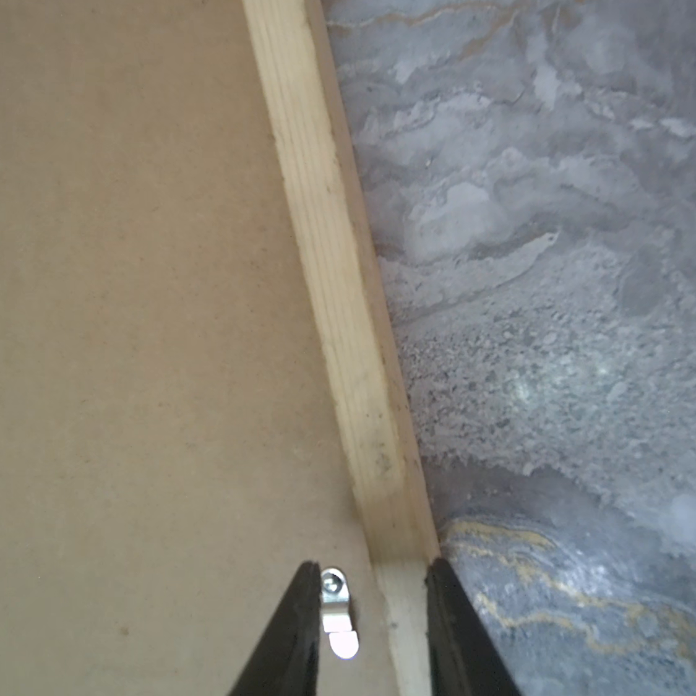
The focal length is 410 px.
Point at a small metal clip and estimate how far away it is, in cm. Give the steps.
Location: (333, 582)
Edge pixels: (328, 568), (345, 659)
Size in the image = sqrt((345 - 328)**2 + (659 - 568)**2) = 93 px
Real size ~ 2.7 cm
Distance = focal length * real size / size in the image = 410 * 2.7 / 93 = 11.9 cm
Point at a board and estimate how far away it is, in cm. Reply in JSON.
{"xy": [81, 482], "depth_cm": 13.9}
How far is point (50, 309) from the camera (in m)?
0.135
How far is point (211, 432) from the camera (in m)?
0.128
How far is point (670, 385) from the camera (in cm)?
10.2
